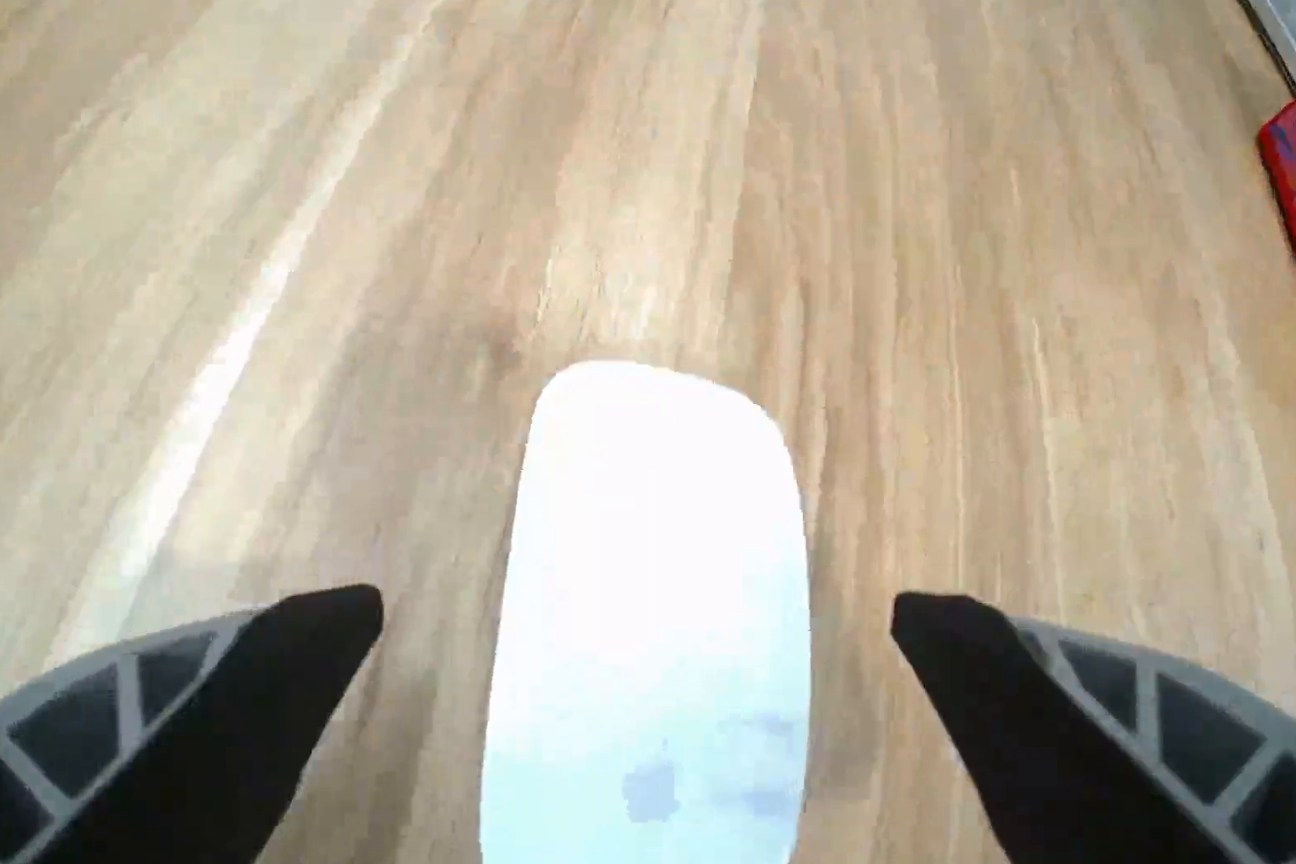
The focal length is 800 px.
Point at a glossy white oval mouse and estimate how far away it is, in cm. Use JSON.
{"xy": [648, 661], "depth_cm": 15.5}
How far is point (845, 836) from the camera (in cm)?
14.9
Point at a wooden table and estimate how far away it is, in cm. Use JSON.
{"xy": [393, 158], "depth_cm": 20.1}
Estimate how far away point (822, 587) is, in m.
0.174
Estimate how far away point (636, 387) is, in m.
0.186
